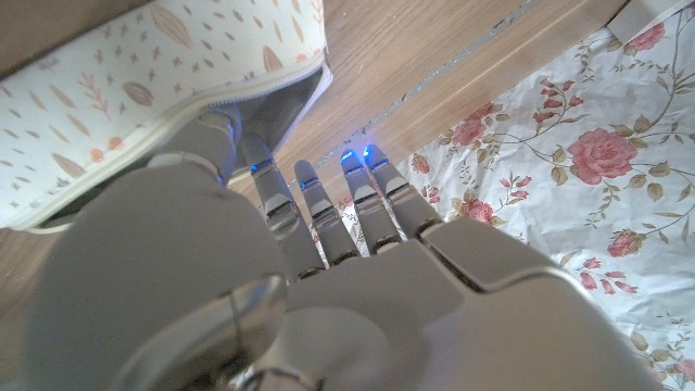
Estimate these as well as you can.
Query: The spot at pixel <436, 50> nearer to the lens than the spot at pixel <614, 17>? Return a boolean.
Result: True
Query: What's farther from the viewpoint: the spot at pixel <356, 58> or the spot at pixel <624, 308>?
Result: spot at pixel <624, 308>
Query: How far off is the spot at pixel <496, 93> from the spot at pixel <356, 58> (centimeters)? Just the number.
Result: 39.5
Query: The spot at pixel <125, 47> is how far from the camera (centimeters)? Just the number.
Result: 10.4
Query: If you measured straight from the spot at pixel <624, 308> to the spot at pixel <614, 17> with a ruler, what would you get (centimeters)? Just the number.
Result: 43.7
